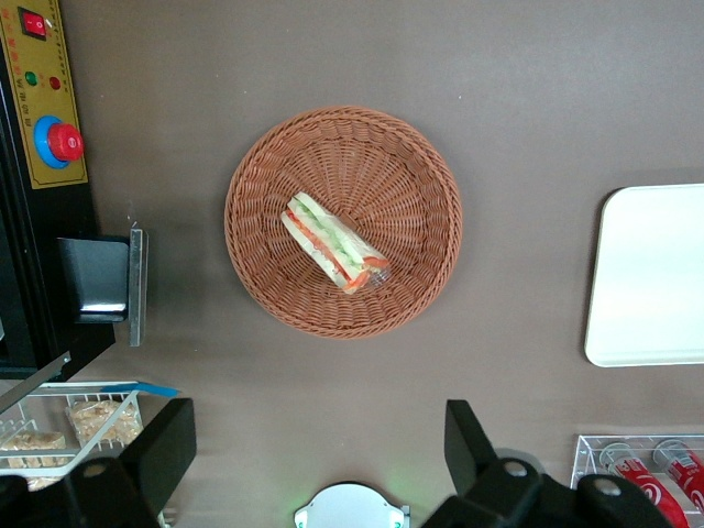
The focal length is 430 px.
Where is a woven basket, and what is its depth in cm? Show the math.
Pixel: (413, 165)
Edges: (224, 222), (462, 222)
Apparent size = 462 - 224 = 238 px
Actual size: about 29.1 cm
Depth = focal length * actual size / apparent size = 430 * 29.1 / 238 = 52.6 cm
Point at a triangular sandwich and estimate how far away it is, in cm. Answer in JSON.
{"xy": [332, 243], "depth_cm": 48.9}
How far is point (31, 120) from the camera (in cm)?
45.1
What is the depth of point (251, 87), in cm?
52.7
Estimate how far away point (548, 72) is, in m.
0.512
